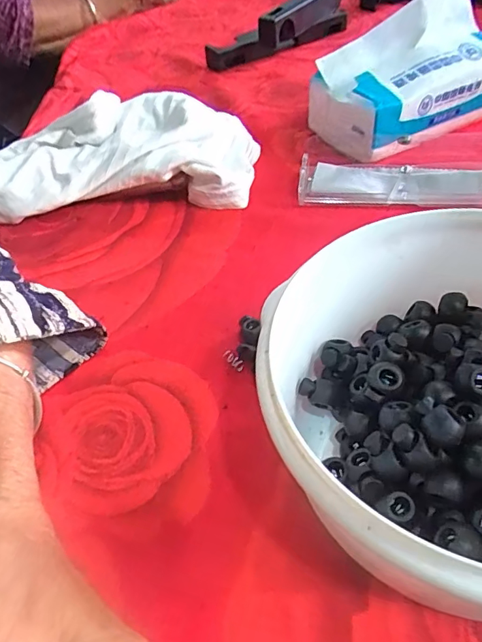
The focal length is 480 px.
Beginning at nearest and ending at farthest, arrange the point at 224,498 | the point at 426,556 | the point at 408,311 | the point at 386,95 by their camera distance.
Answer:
the point at 426,556, the point at 224,498, the point at 408,311, the point at 386,95

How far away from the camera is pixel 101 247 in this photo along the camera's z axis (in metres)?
0.365

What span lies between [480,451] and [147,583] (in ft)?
0.472

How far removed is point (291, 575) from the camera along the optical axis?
0.196m

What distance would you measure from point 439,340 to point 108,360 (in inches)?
7.27

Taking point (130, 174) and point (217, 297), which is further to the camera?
point (130, 174)

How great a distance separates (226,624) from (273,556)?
3.1 cm

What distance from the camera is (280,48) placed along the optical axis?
0.607 meters

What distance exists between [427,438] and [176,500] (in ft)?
0.381

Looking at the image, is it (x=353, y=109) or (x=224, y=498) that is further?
(x=353, y=109)

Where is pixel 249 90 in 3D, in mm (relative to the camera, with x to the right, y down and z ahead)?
(10, -257, 529)

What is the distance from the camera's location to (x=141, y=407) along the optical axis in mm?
262

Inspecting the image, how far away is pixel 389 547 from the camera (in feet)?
0.434

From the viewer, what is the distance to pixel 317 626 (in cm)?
18.3

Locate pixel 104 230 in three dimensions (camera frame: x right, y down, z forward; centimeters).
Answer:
(-10.7, -7.1, 37.8)

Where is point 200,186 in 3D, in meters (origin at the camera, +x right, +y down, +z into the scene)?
(-0.031, -0.105, 0.371)

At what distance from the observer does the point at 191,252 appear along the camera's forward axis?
34.9 centimetres

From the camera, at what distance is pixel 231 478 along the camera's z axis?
0.750 ft

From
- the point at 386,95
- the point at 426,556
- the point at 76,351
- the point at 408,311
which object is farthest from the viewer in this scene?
the point at 386,95

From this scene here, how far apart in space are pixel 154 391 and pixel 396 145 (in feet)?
0.883

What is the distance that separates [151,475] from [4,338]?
0.098 m

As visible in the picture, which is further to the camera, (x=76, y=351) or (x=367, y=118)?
(x=367, y=118)

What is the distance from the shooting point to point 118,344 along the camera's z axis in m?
0.293
